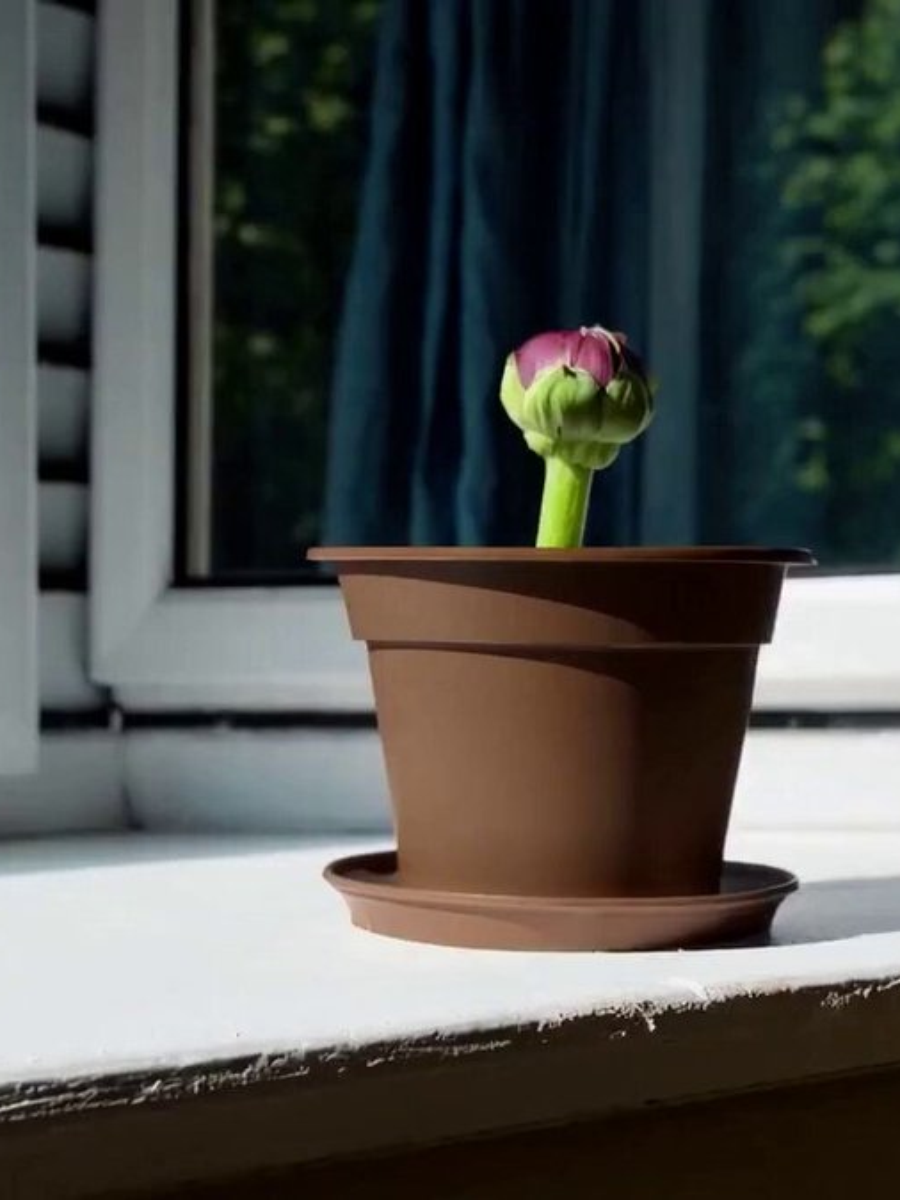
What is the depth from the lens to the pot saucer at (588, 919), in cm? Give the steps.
Edge pixels: (321, 874), (798, 889)
Real span across the line of sight: about 16.8 cm
Span in pixels = sqrt((798 - 321)^2 + (889 - 874)^2) = 477 px
Focal length: about 2020 px
Depth = focal length * real span / span in pixels = 2020 * 16.8 / 477 = 71.1 cm
